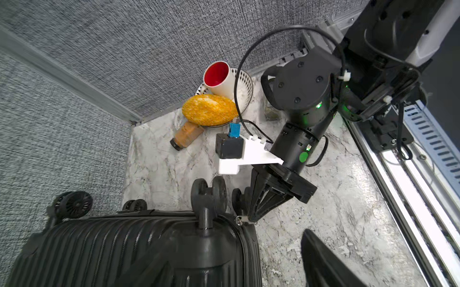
tool tip to the yellow spongy round along axis:
36.1 centimetres
the yellow spongy round left-right offset:
6.9 centimetres to the left
